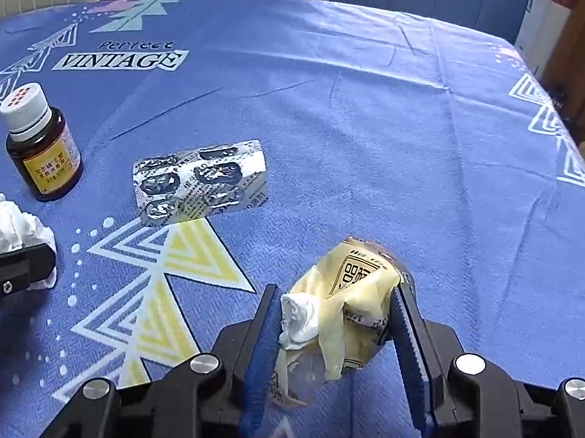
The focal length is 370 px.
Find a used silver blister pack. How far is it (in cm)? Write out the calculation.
Location: (200, 184)
Opposite edges: (194, 149), (207, 217)
Span in pixels = √((207 - 194)² + (217 - 149)²) = 69 px
Real span ≈ 3.8 cm
Depth = focal length × real span / span in pixels = 370 × 3.8 / 69 = 20.4 cm
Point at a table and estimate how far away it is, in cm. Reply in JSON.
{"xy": [397, 78], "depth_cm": 31.2}
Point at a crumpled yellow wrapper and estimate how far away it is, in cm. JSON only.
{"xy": [350, 297], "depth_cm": 11.6}
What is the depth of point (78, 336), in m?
0.137
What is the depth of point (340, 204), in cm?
20.9
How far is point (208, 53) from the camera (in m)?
0.314
